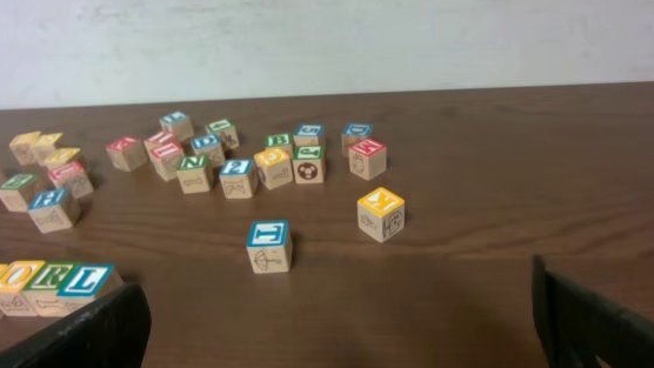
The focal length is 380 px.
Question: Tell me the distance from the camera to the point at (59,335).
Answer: 69 mm

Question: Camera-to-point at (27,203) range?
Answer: 407 mm

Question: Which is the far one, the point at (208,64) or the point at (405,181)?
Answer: the point at (208,64)

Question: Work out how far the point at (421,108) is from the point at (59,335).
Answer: 524 mm

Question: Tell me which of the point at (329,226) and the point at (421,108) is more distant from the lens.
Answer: the point at (421,108)

